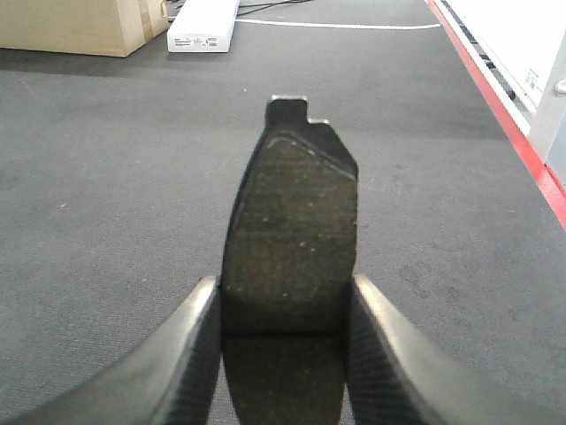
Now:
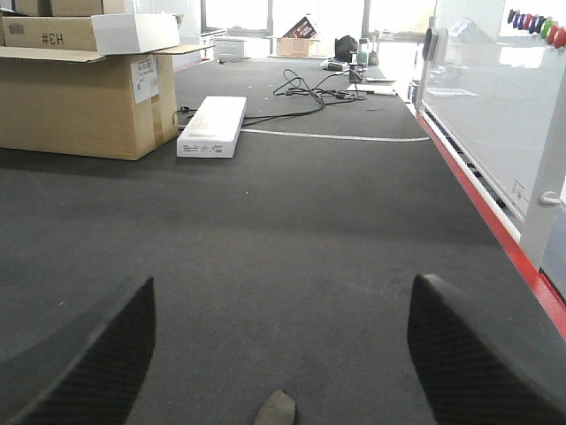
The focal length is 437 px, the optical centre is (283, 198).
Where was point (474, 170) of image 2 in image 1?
[487, 61]
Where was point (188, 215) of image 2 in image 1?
[185, 115]
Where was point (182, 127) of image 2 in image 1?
[172, 18]
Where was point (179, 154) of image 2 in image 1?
[170, 49]
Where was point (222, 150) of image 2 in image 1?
[216, 43]
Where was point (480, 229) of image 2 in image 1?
[488, 122]
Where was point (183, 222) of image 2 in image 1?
[180, 122]
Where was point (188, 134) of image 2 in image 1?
[179, 26]
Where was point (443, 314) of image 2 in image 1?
on the gripper
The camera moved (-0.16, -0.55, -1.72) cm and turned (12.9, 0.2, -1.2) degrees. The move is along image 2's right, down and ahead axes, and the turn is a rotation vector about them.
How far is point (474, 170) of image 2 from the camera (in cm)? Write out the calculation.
In image 1: (487, 61)
Lens distortion: small
Without the rotation = (487, 61) rotated by (-12.9, -0.2, 1.2) degrees = (478, 168)
Parallax in x = 478 - 474 = 4 px, too small to triangulate
Estimated depth ≈ 103.7 cm
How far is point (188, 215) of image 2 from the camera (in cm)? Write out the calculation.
In image 1: (185, 115)
Lens distortion: small
Without the rotation = (185, 115) rotated by (-12.9, -0.2, 1.2) degrees = (186, 212)
Parallax in y = 212 - 215 = -3 px, too small to triangulate
Estimated depth ≈ 79.0 cm
